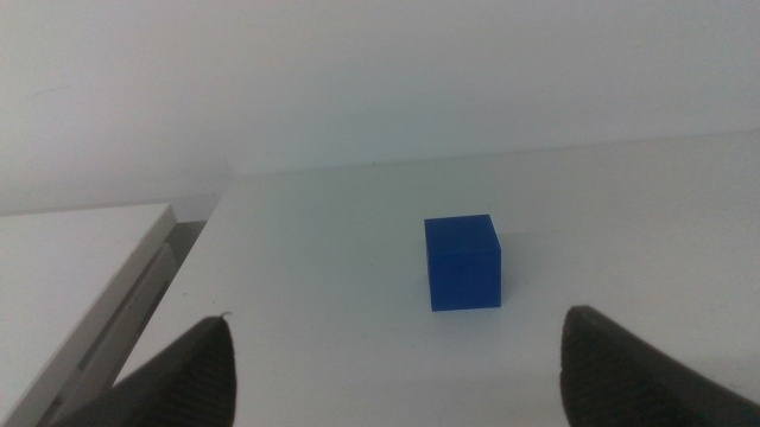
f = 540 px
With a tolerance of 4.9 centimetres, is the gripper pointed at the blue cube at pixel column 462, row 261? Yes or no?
no
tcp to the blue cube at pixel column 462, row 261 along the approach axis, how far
The blue cube at pixel column 462, row 261: 9.2 inches.
